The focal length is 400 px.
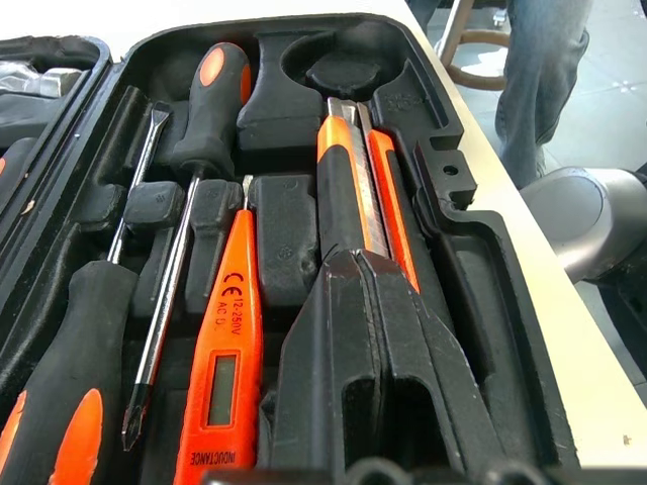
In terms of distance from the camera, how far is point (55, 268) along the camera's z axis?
0.124m

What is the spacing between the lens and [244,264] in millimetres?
121

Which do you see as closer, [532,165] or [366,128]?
[366,128]

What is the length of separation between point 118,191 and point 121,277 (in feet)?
0.127

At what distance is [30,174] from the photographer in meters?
0.142

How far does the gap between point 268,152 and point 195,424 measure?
10.5cm

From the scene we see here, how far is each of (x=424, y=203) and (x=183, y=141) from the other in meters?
0.093

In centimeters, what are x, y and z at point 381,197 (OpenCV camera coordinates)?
(1.9, -1.5, 13.1)

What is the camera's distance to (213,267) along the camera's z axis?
0.411 feet

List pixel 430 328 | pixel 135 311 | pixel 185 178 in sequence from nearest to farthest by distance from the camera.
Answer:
pixel 430 328 < pixel 135 311 < pixel 185 178

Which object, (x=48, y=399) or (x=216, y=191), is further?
(x=216, y=191)

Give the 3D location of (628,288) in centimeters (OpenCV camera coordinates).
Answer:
(21.8, 3.3, 28.2)

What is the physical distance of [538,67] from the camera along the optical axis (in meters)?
0.797

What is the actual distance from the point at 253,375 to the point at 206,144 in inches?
3.54

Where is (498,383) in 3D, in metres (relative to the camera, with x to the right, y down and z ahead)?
(0.041, 0.033, 0.093)

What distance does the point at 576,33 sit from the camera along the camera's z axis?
736mm

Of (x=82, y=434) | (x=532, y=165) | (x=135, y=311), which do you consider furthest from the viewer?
(x=532, y=165)

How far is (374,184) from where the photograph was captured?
0.437 feet

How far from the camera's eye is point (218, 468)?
8.8 centimetres

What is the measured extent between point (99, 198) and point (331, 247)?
0.089 m

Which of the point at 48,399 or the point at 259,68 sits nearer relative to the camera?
the point at 48,399

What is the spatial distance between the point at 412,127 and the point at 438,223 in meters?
0.047

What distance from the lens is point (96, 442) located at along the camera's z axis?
3.68 inches
